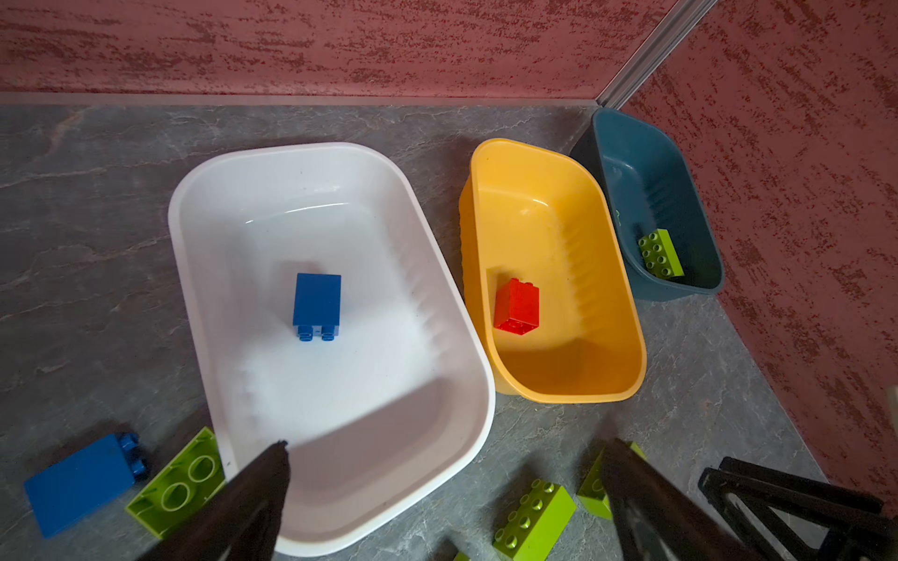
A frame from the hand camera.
**If the gripper pulled the solid blue brick near (79, 484) sideways toward itself, which way would the solid blue brick near (79, 484) slide, left or right, from the camera's view?**
right

**Swinging the camera to the right, is the solid blue brick near (79, 484) lost from view earlier or later than the middle of the current shot?**
earlier

